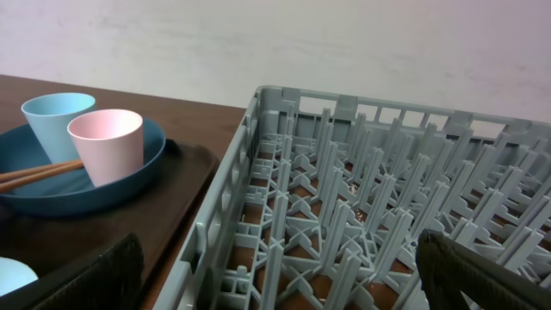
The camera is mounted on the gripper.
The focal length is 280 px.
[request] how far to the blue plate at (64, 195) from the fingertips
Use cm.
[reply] Distance is 26.4 cm.
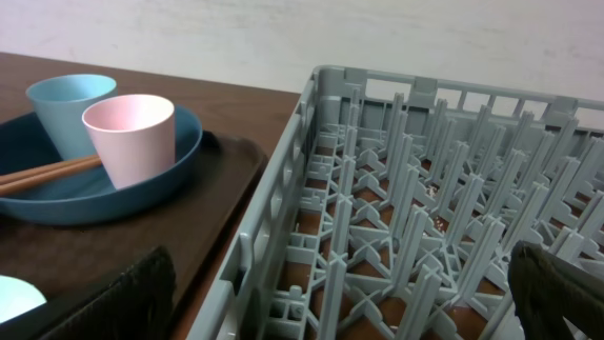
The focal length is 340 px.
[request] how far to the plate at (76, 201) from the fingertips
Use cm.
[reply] Distance is 26.7 cm.
